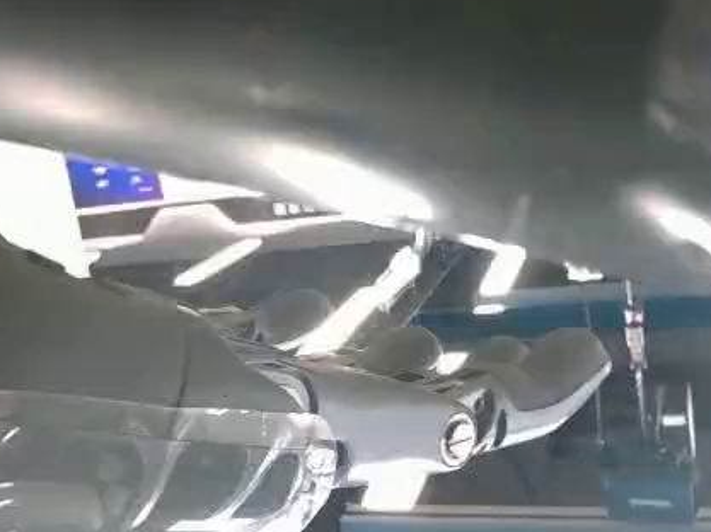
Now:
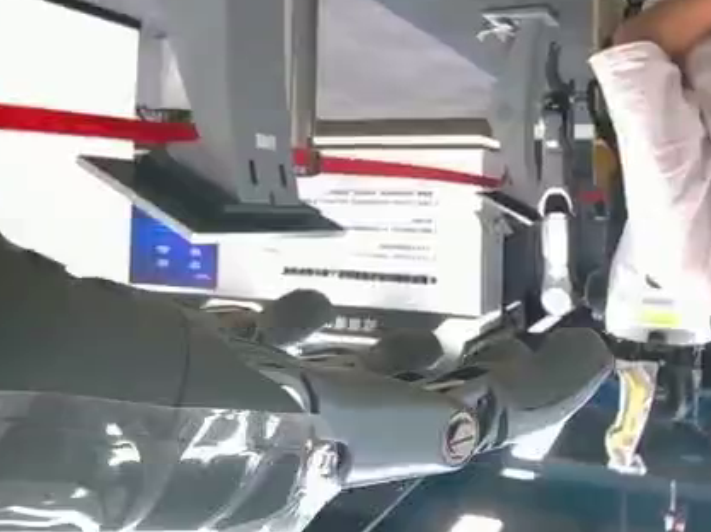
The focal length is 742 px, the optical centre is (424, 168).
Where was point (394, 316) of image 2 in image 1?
hidden
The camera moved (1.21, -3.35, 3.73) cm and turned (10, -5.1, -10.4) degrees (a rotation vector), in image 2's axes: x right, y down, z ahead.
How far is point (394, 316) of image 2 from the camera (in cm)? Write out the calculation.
In image 1: hidden, so can't triangulate
Estimated depth ≈ 655.7 cm
